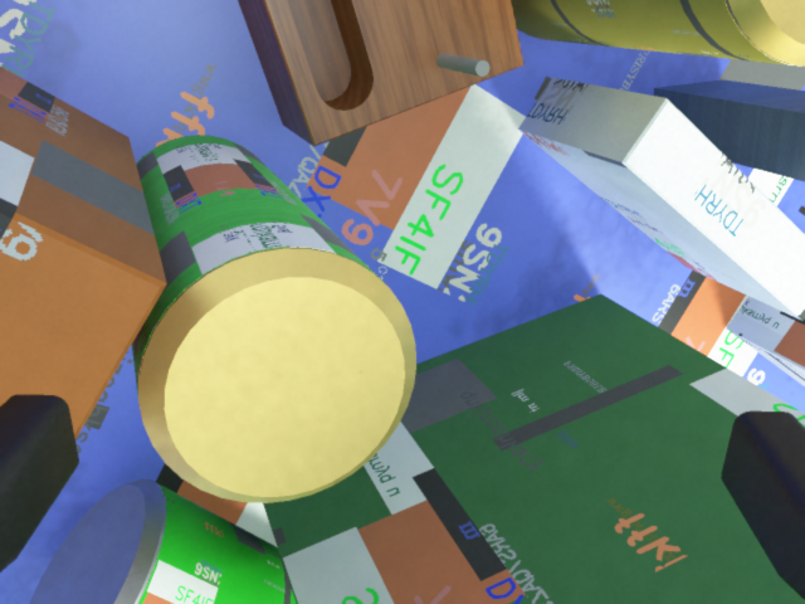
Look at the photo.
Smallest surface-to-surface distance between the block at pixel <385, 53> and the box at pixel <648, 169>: 0.03 m
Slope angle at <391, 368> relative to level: 0 deg
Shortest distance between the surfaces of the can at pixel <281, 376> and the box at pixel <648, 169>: 0.09 m
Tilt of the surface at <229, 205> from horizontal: 90 deg
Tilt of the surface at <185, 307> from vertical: 45 deg
